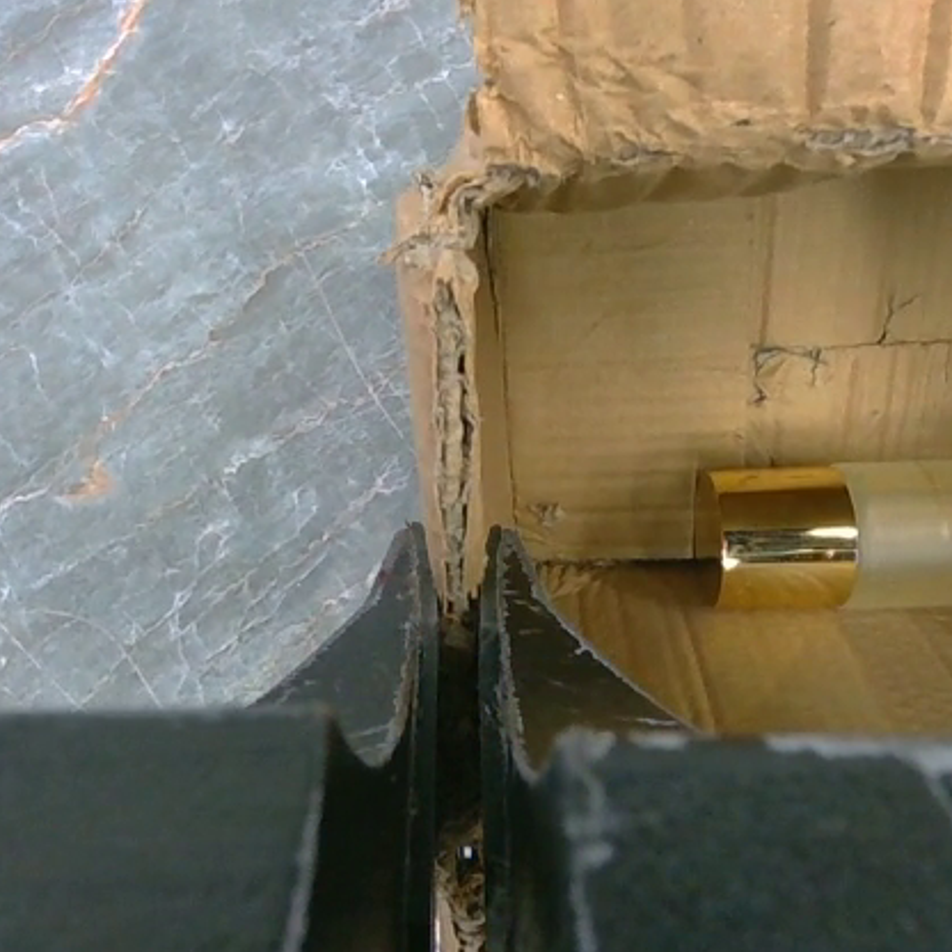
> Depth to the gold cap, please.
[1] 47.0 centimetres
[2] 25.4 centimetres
[2]
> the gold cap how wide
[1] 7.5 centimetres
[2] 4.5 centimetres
[2]
